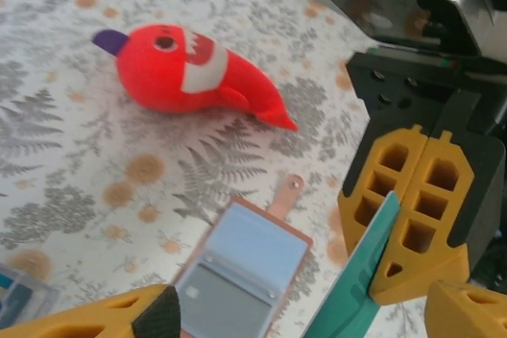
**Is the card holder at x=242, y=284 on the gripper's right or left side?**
Left

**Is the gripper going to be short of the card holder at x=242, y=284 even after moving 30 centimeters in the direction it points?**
No

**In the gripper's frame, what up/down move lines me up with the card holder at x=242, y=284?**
20.0 centimeters down

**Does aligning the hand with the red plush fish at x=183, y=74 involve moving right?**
No

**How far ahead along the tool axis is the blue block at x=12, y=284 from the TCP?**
15.8 centimeters

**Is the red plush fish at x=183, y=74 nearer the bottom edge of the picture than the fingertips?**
No

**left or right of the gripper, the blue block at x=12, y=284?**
Left

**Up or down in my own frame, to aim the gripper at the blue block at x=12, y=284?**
Down

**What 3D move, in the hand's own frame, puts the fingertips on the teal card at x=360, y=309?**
2.2 centimeters right / 3.7 centimeters down / 3.2 centimeters forward

